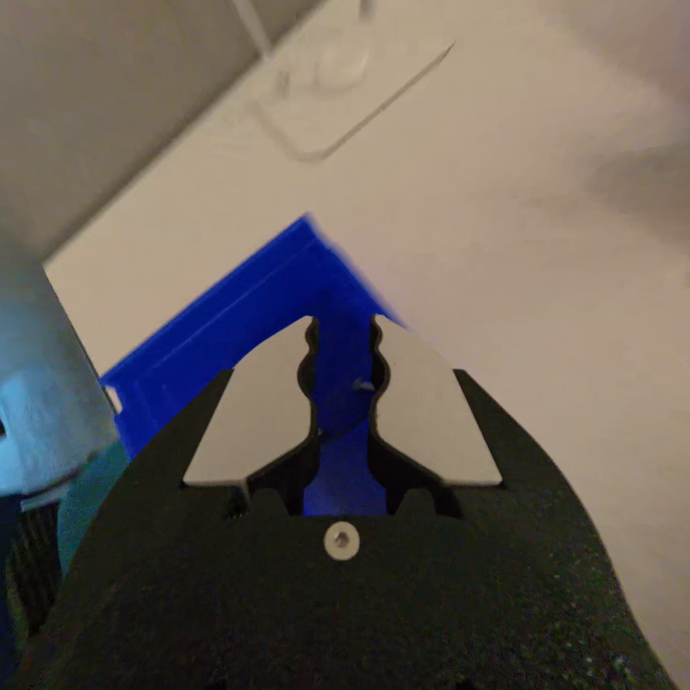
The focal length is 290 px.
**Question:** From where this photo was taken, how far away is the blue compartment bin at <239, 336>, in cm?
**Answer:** It's roughly 28.0cm from the lens.

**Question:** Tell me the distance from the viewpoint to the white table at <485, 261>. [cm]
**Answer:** The white table at <485, 261> sits about 28.0cm away.

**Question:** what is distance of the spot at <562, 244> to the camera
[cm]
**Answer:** I'd say 26.7cm.

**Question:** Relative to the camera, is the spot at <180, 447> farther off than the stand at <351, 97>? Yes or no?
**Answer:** No

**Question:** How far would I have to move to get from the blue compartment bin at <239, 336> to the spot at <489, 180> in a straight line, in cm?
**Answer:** About 29.5cm.

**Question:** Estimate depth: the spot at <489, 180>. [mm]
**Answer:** 293mm from the camera.

